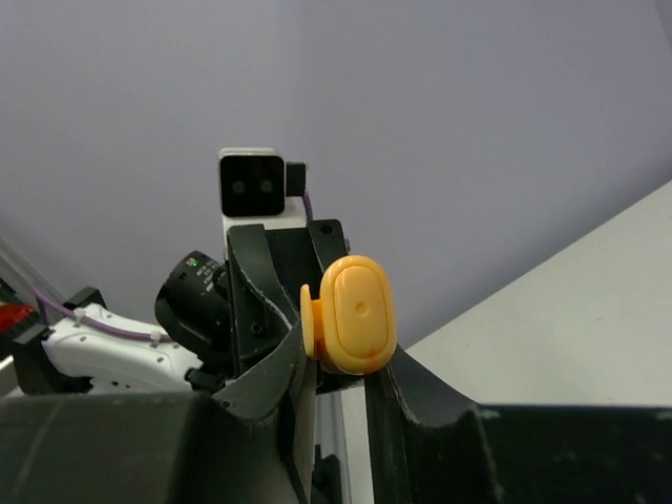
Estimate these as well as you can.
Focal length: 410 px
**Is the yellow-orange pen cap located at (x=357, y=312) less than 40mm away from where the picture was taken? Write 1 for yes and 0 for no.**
0

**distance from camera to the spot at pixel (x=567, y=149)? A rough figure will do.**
670mm

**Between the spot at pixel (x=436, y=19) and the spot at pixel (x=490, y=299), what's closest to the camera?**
the spot at pixel (x=436, y=19)

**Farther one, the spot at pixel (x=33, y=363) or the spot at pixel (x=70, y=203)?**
the spot at pixel (x=70, y=203)

